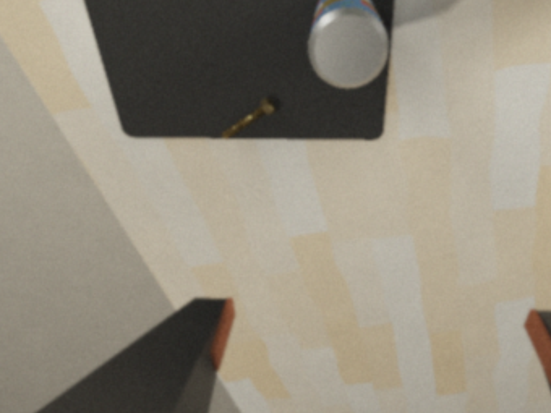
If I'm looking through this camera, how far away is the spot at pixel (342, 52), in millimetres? 247 mm
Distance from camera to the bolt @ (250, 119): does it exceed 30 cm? yep
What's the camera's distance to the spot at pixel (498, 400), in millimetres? 707 mm
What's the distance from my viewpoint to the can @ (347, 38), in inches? 9.5 in
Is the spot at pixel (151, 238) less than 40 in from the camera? yep
